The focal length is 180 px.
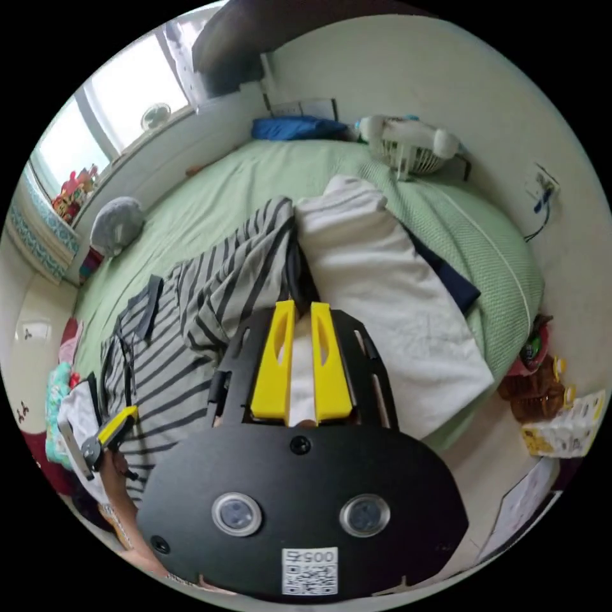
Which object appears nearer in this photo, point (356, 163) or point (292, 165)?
point (356, 163)

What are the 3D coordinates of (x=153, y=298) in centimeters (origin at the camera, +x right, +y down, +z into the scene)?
(-37.7, -3.0, 34.0)

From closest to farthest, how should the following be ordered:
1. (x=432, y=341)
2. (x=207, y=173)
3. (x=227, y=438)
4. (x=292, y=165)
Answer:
(x=227, y=438) < (x=432, y=341) < (x=292, y=165) < (x=207, y=173)

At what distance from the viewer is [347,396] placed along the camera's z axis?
6.5 cm

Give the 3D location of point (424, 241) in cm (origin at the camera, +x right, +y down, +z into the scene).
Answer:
(20.1, -11.9, 25.8)

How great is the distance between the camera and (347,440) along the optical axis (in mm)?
46

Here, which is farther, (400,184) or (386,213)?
(400,184)

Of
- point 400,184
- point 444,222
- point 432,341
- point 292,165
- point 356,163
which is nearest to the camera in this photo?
point 432,341

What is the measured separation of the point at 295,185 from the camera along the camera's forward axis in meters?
0.428

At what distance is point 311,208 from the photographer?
24.2cm

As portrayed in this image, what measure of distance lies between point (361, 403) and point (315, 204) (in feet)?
0.867

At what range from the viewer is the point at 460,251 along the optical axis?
9.33 inches

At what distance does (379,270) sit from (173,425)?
385mm

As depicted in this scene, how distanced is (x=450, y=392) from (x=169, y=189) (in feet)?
5.744

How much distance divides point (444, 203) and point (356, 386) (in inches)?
17.47

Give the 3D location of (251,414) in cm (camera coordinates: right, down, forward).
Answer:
(-2.2, 4.0, 6.0)

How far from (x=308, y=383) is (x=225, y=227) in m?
0.425

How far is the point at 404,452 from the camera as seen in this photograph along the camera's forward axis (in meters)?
0.040

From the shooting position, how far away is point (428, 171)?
343mm

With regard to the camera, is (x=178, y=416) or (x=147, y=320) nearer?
(x=178, y=416)

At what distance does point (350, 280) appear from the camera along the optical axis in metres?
0.218

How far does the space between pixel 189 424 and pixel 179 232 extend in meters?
0.618

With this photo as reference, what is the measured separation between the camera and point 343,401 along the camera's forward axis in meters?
0.063
